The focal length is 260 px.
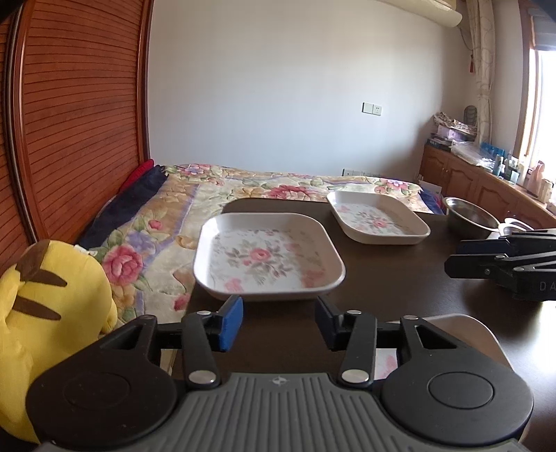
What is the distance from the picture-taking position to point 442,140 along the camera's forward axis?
1840 millimetres

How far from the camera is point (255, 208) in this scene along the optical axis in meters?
0.417

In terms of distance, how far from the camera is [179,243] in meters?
0.744

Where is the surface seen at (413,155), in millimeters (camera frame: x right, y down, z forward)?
(1244, -822, 2124)

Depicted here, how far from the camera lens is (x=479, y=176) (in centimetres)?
141.7

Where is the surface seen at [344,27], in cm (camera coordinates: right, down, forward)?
(50.6, -173.8, 151.9)

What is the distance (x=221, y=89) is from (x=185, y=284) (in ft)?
5.796

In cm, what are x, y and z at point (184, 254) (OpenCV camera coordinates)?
(-28.0, 3.4, 70.9)

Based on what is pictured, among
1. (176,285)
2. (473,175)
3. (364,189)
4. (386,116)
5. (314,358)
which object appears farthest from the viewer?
(386,116)

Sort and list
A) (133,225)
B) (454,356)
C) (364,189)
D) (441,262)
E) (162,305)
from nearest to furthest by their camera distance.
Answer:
(454,356), (441,262), (162,305), (133,225), (364,189)

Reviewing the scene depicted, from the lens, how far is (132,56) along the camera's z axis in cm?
73.5

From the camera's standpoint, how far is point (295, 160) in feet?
6.987

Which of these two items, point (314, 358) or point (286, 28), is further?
point (286, 28)

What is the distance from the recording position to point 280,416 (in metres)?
0.048

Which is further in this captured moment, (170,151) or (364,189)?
(170,151)

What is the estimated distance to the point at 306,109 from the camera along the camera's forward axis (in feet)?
6.248

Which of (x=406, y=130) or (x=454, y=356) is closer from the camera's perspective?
(x=454, y=356)

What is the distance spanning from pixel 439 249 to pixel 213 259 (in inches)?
13.18

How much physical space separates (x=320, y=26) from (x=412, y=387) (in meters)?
2.303

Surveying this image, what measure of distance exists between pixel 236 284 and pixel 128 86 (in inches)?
41.19

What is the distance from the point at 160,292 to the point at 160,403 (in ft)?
1.980

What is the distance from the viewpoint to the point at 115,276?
544 mm

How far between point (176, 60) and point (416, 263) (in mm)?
2214
